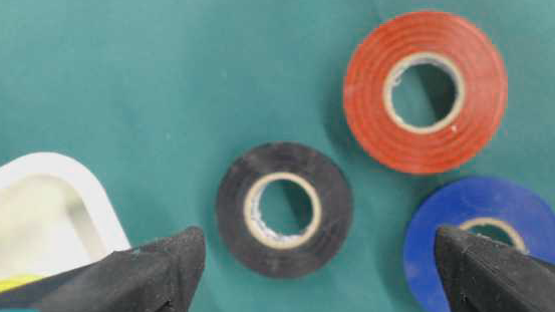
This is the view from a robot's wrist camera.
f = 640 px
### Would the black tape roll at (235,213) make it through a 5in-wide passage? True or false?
True

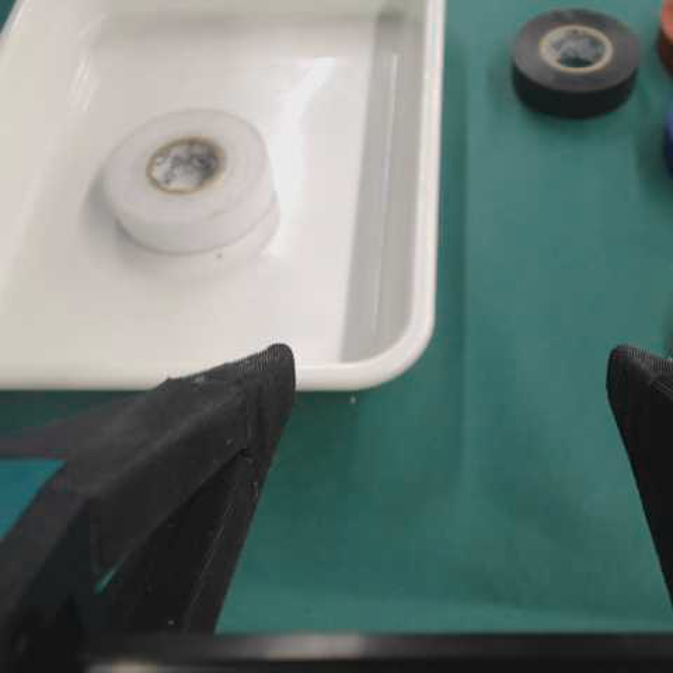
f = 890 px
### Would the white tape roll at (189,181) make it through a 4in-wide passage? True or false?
True

